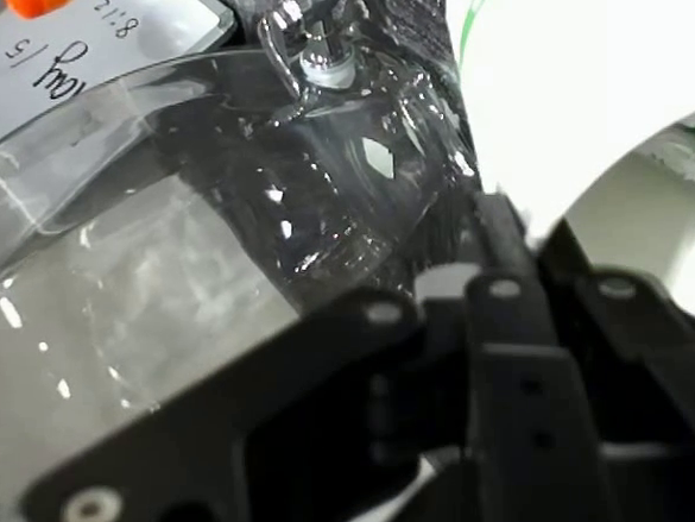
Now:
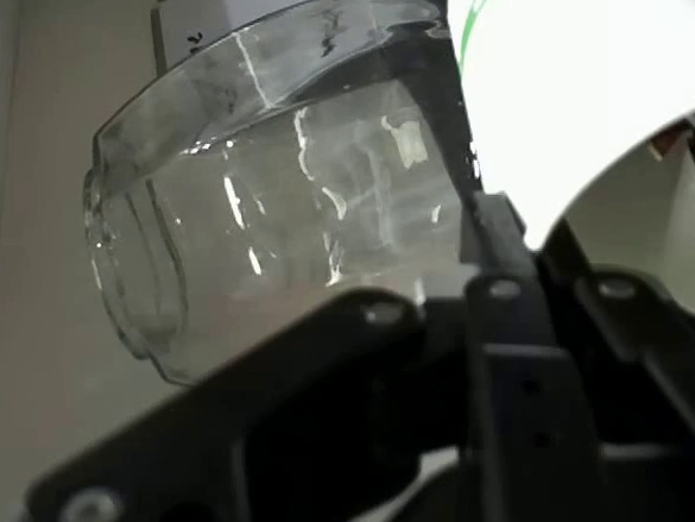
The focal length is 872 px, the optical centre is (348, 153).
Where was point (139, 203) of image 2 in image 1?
out of view
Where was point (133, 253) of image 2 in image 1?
out of view
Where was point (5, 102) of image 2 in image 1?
out of view
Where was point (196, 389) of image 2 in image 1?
on the gripper
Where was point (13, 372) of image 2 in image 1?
out of view
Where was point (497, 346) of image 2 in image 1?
on the gripper
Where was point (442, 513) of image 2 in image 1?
on the gripper
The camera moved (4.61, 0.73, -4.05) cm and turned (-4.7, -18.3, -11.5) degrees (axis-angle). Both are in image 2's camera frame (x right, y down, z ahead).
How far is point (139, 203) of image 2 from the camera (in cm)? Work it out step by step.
Same point in image 1: out of view, so can't triangulate
Depth ≈ 52.7 cm
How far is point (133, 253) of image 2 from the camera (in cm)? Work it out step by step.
Same point in image 1: out of view, so can't triangulate
Depth ≈ 53.0 cm
